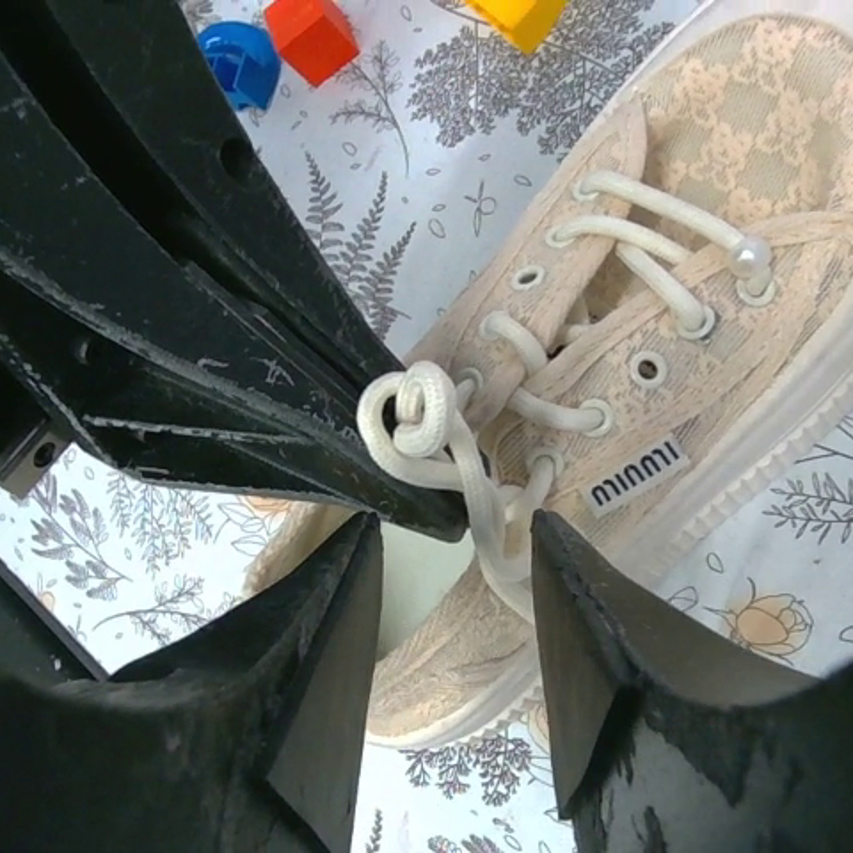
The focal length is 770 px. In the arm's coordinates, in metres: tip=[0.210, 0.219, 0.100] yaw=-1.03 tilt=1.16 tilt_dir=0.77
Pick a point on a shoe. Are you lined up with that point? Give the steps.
Shoe: pixel (699, 301)
Going straight down, the gripper lands at: (471, 532)
Error right in the image: about 0.043 m
Error up in the image: about 0.051 m
Image right, in the arm's axes = (cos(yaw), sin(yaw)) = (cos(-1.03), sin(-1.03)) = (0.515, -0.857)
Image up, in the arm's axes = (-sin(yaw), cos(yaw)) = (0.857, 0.515)
Move = error right * image right + error up * image up = 0.043 * (0.515, -0.857) + 0.051 * (0.857, 0.515) = (0.066, -0.011) m
Target = tip + move = (0.210, 0.219) + (0.066, -0.011) = (0.276, 0.208) m
Length of the move = sqrt(0.066^2 + (-0.011)^2) = 0.067 m
Lined up (within 0.02 m)? 0.067 >= 0.02, so no
